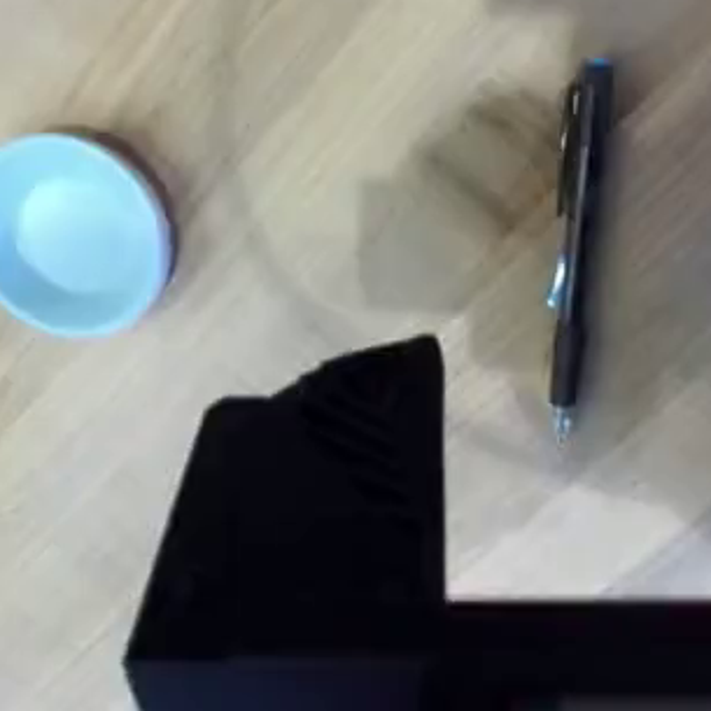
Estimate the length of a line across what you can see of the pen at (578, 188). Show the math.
Actual size ≈ 14.0 cm
Endpoints: (553, 424), (592, 58)
Size in pixels = √((592 - 553)² + (424 - 58)²) = 368 px
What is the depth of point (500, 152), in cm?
31.0
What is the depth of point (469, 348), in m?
0.33
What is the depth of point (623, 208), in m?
0.31
